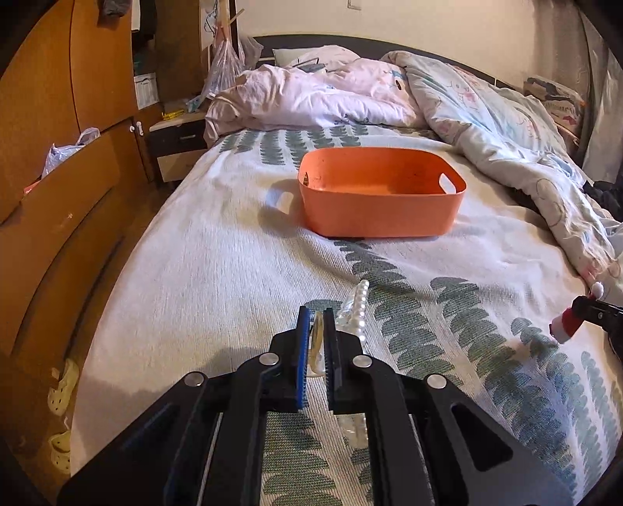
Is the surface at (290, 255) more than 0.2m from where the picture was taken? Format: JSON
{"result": true}

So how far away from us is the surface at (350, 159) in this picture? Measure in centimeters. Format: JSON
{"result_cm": 33.4}

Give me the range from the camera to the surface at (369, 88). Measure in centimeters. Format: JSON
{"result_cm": 67.6}

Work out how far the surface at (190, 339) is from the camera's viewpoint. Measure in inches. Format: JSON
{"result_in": 6.7}

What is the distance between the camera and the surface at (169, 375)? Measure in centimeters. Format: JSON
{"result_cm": 14.4}

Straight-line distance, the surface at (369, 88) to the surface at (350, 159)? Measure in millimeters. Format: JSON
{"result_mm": 568}

